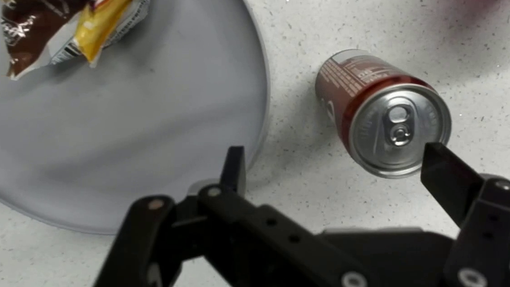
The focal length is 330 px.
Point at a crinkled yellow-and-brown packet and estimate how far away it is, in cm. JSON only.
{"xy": [76, 1], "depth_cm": 21.2}
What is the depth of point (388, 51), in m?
0.26
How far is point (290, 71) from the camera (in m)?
0.27
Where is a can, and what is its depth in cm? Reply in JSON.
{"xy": [388, 113], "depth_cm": 16.8}
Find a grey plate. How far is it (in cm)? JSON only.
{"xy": [107, 134], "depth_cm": 27.3}
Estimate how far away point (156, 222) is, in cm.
9.6
